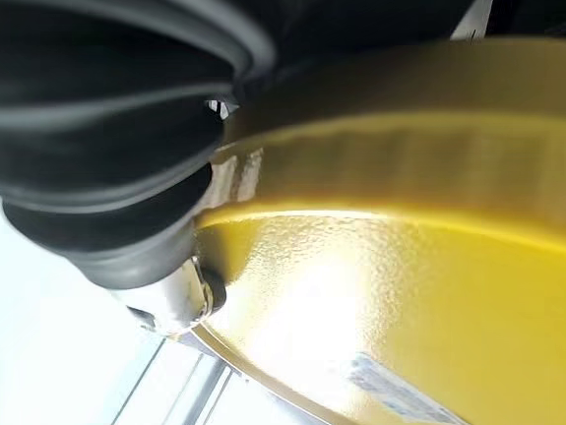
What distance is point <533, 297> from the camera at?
About 7.2 cm.
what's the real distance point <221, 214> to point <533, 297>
I'd say 7.7 cm.
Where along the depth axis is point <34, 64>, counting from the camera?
Looks like 4.2 cm.
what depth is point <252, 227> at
It's roughly 10.2 cm from the lens.
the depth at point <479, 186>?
4.9 cm, roughly.
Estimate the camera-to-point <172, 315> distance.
8.6 cm from the camera.
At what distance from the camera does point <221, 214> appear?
Looks like 7.7 cm.
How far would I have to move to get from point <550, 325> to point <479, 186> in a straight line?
Around 5.6 cm, point to point.
